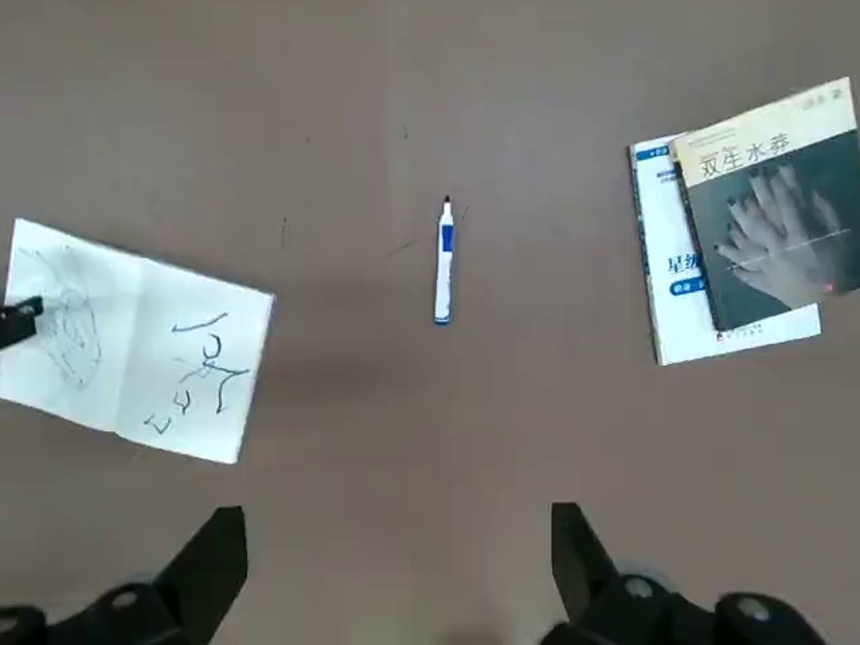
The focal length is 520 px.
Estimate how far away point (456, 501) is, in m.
0.623
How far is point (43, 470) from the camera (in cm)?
62.7
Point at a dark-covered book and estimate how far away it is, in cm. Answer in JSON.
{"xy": [773, 222], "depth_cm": 52.3}
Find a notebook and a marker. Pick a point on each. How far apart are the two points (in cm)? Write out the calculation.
Notebook: pixel (136, 343), depth ≈ 58.0 cm
Marker: pixel (442, 262), depth ≈ 55.4 cm
Offset across the image ≈ 35.4 cm
Depth offset = 58.0 − 55.4 = 2.6 cm
Straight-line distance = √(offset across the image² + depth offset²) = √(35.4² + 2.6²) = 35.5 cm
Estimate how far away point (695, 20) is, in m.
0.509
